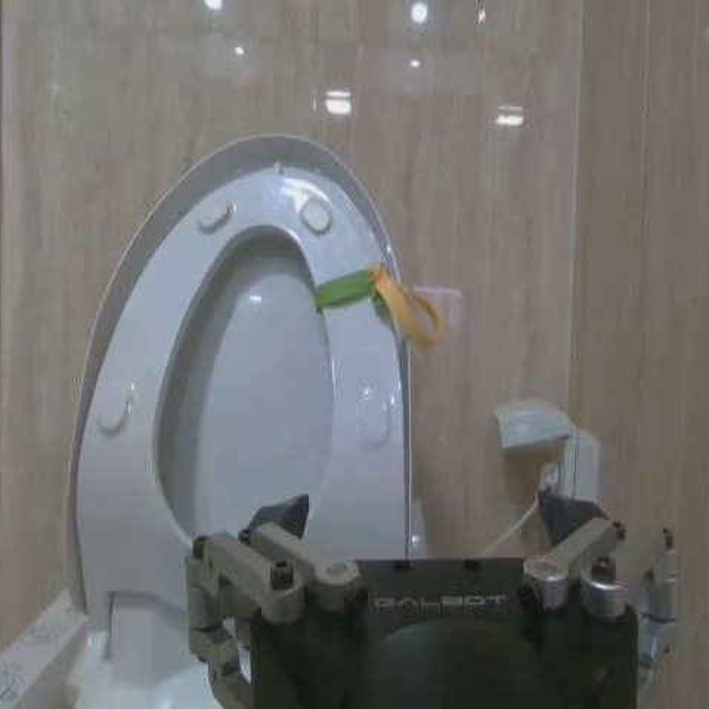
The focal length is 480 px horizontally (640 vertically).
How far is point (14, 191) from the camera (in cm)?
86.1
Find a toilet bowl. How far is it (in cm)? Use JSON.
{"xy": [231, 399], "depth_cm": 60.3}
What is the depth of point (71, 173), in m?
0.862
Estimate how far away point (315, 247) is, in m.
0.588
